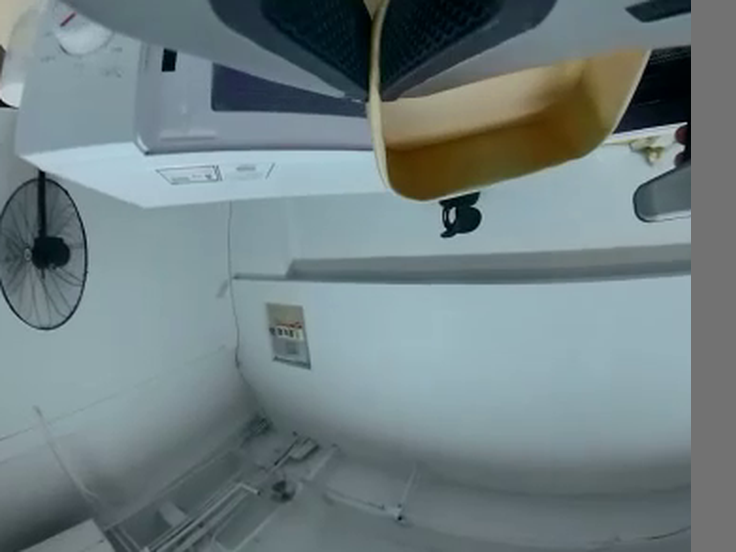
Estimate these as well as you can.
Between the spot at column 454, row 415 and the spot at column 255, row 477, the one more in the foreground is the spot at column 454, row 415.
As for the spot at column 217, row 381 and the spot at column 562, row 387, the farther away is the spot at column 217, row 381.
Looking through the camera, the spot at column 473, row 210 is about 1.48 m away.
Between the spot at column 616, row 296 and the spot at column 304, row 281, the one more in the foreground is the spot at column 616, row 296.
